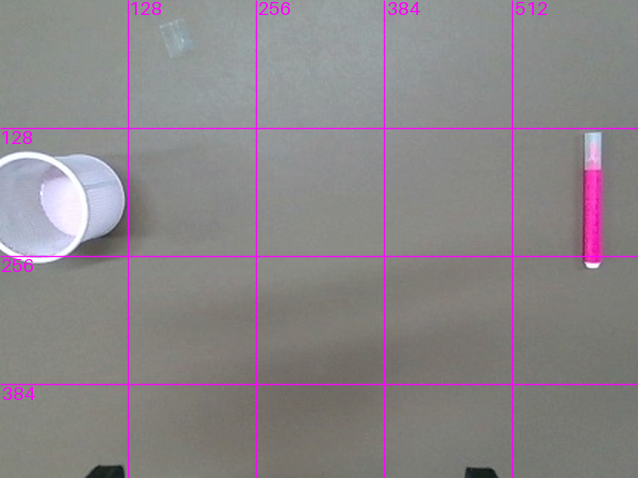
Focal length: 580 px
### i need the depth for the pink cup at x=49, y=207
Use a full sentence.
The estimated depth of the pink cup at x=49, y=207 from the camera is 21.7in.

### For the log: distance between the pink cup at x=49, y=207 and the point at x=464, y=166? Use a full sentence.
The real-world distance between the pink cup at x=49, y=207 and the point at x=464, y=166 is approximately 15.6in.

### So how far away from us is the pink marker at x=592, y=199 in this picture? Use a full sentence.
Seen from the camera, the pink marker at x=592, y=199 lies at a depth of 21.5in.

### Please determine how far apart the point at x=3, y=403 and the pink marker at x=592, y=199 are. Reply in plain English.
Straight-line distance, the point at x=3, y=403 to the pink marker at x=592, y=199: 25.0in.

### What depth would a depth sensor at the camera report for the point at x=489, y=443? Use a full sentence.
From where the picture was taken, the point at x=489, y=443 is about 23.5in away.

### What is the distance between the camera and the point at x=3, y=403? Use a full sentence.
The range from the camera to the point at x=3, y=403 is 23.6in.

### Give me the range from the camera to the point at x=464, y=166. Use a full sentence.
Along the camera's viewing axis, the point at x=464, y=166 is 21.8in out.

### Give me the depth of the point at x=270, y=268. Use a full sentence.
The point at x=270, y=268 appears at a camera distance of 22.5in.

